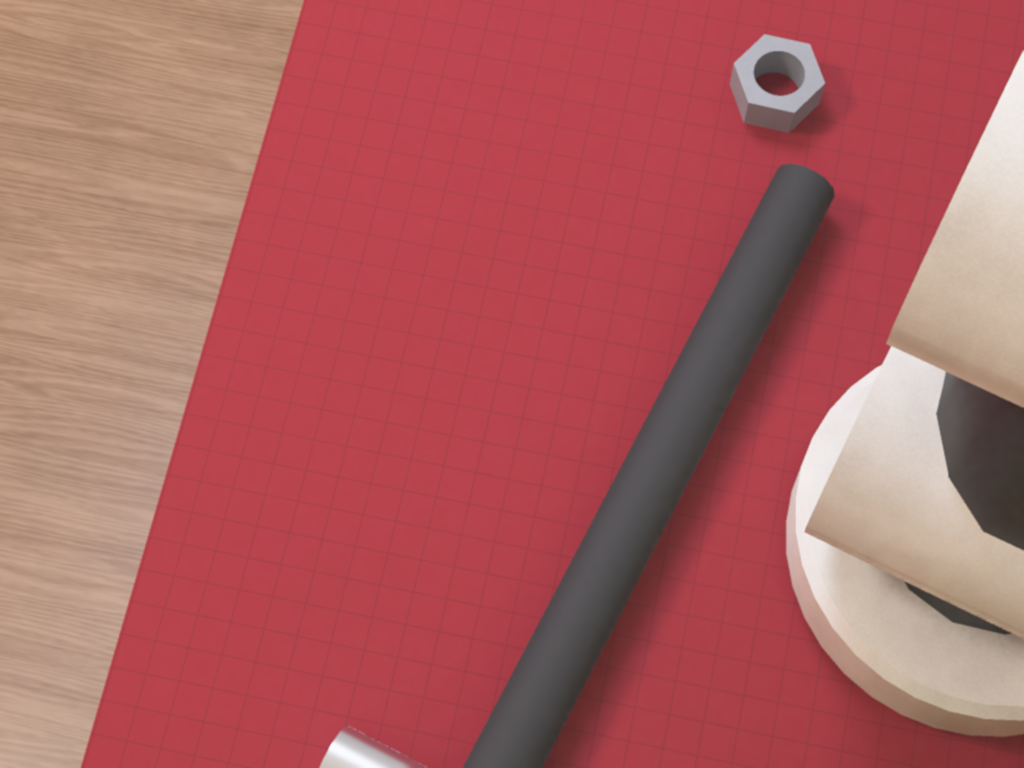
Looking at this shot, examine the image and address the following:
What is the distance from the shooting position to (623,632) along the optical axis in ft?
2.49

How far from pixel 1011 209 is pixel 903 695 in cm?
30.0

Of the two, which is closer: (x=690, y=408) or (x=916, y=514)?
(x=916, y=514)

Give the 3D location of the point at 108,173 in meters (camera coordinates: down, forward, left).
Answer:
(-0.164, 1.616, 0.315)

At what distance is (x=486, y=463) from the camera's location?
0.78 meters

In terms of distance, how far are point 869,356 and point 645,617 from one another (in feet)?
0.45

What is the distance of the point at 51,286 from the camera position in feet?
5.19

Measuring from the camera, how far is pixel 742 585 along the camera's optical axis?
76.5 cm

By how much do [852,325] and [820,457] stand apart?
0.256 ft

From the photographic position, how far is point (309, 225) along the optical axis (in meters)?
0.82

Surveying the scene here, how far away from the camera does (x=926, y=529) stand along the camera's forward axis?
0.65 meters

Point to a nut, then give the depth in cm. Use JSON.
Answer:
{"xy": [782, 62], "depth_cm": 83.6}

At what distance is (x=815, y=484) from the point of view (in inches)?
29.22

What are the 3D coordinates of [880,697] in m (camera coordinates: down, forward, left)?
(0.112, 0.740, -0.132)

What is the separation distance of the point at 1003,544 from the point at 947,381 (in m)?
0.06

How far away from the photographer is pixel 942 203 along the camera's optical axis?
822 millimetres

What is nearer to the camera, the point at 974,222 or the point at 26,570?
the point at 974,222

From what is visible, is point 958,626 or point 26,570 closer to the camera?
point 958,626
